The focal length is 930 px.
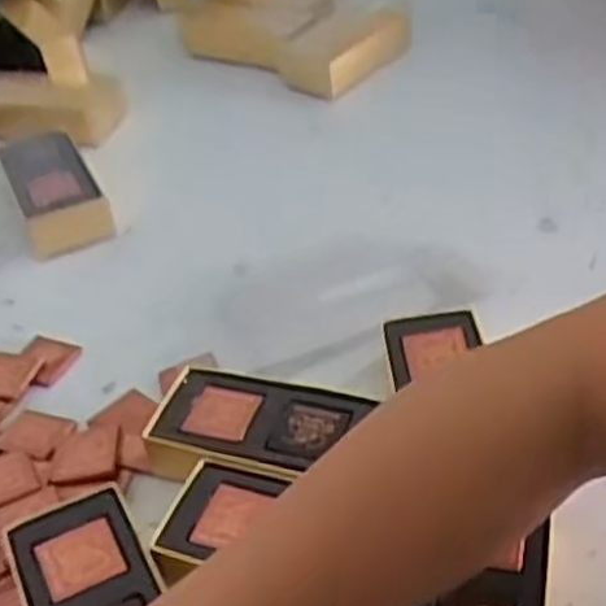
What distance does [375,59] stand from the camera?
32.54 inches

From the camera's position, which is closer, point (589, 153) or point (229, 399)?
point (229, 399)

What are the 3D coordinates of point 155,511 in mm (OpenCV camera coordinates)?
(-76, 109, 488)

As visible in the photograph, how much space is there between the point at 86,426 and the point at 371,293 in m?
0.19

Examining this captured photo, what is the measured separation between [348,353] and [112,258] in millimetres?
197

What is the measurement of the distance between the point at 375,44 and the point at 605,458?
549mm

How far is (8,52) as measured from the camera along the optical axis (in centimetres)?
83.8

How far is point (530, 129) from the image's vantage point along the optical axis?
881mm

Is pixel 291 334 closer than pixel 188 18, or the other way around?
pixel 291 334

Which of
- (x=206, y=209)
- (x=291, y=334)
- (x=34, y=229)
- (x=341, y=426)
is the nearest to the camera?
(x=341, y=426)

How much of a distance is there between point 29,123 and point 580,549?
57.2 centimetres

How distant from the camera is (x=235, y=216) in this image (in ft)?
2.69

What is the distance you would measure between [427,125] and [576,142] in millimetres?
146

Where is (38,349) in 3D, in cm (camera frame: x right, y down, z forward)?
(-16.0, 2.9, 58.5)

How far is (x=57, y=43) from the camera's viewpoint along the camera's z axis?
2.733 ft

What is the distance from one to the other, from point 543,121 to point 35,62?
1.491 feet

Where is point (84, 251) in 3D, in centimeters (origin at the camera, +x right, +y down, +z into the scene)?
(-14.8, -3.5, 66.2)

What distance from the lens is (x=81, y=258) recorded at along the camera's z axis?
0.66 m

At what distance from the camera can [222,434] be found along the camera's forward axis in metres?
0.47

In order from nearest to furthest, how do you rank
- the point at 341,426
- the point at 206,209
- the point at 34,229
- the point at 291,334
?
the point at 341,426 < the point at 291,334 < the point at 34,229 < the point at 206,209

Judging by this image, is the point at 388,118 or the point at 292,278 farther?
the point at 388,118

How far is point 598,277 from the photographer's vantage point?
23.69 inches

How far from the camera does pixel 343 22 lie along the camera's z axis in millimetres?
903
